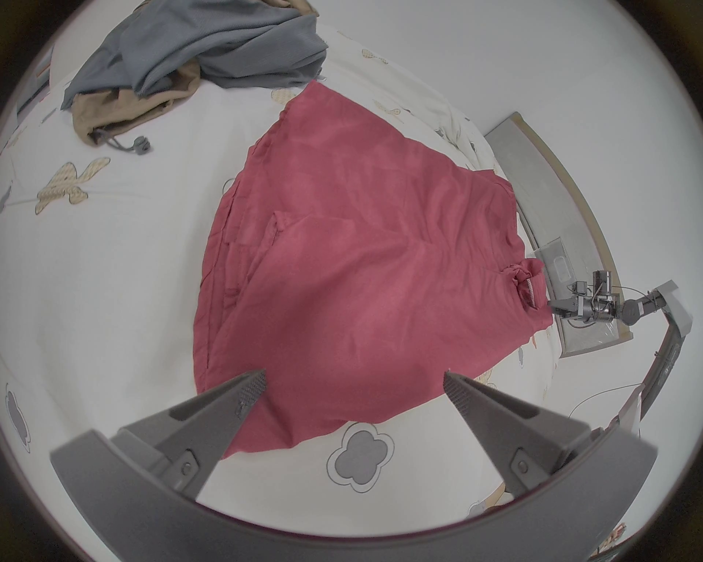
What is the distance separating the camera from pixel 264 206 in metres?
0.109

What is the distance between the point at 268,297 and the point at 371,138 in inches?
8.70

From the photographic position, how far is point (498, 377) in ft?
0.646

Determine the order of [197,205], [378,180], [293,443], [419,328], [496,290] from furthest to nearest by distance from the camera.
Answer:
[496,290] > [378,180] > [419,328] > [197,205] > [293,443]

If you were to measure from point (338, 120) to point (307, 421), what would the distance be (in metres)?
0.269

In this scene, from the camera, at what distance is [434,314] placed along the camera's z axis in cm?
14.8

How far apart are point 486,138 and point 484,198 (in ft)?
4.661

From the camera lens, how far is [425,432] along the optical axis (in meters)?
0.119

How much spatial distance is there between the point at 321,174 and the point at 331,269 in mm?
85

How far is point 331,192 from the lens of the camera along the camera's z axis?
141 mm

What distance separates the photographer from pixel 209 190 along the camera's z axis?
97 millimetres

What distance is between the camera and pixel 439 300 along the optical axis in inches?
6.22

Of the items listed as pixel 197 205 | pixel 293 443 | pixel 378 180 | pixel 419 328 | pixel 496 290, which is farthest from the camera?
pixel 496 290

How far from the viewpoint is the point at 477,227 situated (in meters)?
0.265

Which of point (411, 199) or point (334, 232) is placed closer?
point (334, 232)

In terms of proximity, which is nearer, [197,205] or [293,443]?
[293,443]

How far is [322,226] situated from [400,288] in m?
0.071

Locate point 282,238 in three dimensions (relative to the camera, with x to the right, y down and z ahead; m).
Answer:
(-0.041, -0.026, 0.109)

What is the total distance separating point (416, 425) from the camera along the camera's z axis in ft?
0.387

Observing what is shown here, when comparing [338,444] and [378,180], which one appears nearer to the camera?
[338,444]

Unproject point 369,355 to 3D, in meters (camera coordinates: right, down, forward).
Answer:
(0.011, 0.043, 0.108)

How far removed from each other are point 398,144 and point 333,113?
0.327 ft

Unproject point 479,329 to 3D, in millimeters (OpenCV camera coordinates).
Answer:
(141, 52, 182)
